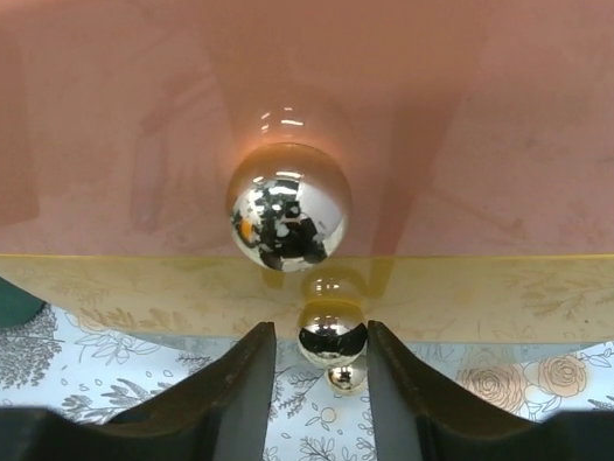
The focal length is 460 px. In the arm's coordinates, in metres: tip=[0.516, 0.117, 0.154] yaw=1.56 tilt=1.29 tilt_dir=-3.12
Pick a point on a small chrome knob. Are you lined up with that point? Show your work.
Small chrome knob: pixel (288, 194)
Going straight down, the gripper lands at: (319, 333)
Error right in the picture: about 0.007 m (as if seen from straight overhead; perspective puts the point's pixel left of the landing spot)
Error up in the picture: about 0.001 m
Picture right, in the arm's axes = (cos(yaw), sin(yaw)) = (cos(1.56), sin(1.56)) = (0.011, 1.000)
Picture up, in the arm's axes = (-sin(yaw), cos(yaw)) = (-1.000, 0.011)
Move = error right * picture right + error up * picture up = 0.007 * (0.011, 1.000) + 0.001 * (-1.000, 0.011) = (-0.001, 0.007) m
Target = tip + move = (0.516, 0.117) + (-0.001, 0.007) = (0.515, 0.124) m
Length of the move = sqrt((-0.001)^2 + 0.007^2) = 0.007 m
Lined up (within 0.02 m)? 0.007 < 0.02, so yes
